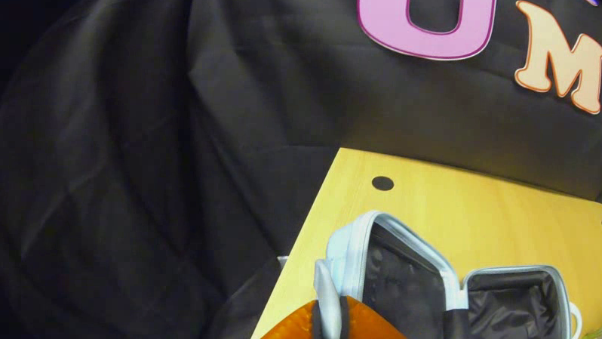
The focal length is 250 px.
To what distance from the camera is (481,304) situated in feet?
0.800

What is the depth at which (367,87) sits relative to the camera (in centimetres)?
51.8

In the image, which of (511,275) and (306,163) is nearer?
(511,275)

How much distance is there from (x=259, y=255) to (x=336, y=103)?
28.71 inches

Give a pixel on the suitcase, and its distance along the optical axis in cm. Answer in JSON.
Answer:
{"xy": [456, 301], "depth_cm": 23.4}

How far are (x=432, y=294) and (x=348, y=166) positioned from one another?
0.410 meters

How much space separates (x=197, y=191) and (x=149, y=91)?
1.138 feet

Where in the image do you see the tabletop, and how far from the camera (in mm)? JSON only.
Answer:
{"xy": [493, 211], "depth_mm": 434}

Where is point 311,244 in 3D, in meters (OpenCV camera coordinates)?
(0.017, 0.156, 0.427)

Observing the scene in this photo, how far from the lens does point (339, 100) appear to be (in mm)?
567

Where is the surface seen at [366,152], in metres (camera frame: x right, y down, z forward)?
(0.180, -0.055, 0.655)

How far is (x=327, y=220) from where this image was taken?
472 millimetres

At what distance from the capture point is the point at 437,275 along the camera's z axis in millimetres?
284

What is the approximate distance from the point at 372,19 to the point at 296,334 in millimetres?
551

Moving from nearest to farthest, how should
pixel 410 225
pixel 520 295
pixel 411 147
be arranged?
pixel 520 295 → pixel 410 225 → pixel 411 147

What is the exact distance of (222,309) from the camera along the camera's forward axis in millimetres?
750

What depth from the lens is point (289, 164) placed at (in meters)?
0.723

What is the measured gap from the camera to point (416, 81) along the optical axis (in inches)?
17.97

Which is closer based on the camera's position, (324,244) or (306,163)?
(324,244)
